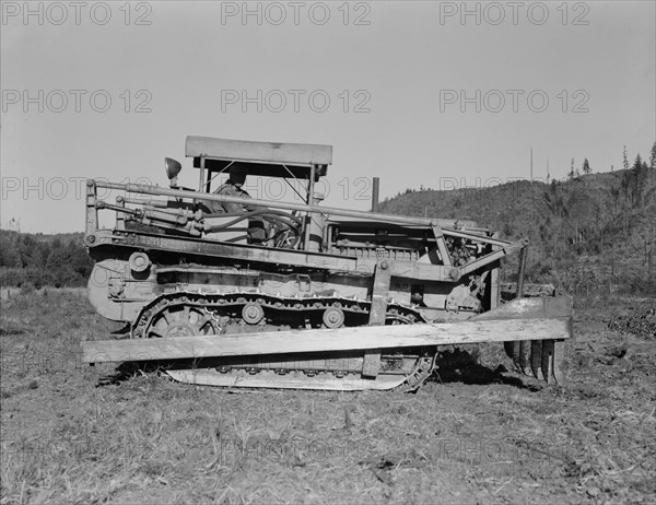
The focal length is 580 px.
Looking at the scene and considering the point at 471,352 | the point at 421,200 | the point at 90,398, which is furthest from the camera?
the point at 421,200

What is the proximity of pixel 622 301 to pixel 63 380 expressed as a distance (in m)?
16.1

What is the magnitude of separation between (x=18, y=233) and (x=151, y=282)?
57.1 metres

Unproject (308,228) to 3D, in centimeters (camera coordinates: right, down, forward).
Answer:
(-25, -31, 771)

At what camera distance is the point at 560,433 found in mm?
5352

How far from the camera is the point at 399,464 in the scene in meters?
4.41

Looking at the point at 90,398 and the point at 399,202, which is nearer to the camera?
the point at 90,398

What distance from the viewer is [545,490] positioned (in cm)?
411

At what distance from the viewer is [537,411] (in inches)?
242

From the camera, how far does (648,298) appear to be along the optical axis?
18422 millimetres

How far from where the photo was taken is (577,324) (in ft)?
43.6

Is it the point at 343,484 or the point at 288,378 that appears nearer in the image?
the point at 343,484

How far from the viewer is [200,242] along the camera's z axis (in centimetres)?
723

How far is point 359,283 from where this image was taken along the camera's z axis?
7.50 m

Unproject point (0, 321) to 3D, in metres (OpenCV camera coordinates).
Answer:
(-7.71, 1.64, 13.70)

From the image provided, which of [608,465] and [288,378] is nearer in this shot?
[608,465]

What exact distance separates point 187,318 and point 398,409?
2819mm

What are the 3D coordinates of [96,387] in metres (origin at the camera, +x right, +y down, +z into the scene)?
(-2.72, 1.59, 6.83)

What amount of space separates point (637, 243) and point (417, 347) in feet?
85.9

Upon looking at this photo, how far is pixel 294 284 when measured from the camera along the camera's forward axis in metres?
7.41

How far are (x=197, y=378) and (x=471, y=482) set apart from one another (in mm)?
3763

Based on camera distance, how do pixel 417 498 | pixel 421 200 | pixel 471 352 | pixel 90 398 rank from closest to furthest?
pixel 417 498 < pixel 90 398 < pixel 471 352 < pixel 421 200

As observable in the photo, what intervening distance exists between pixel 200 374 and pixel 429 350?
2.76m
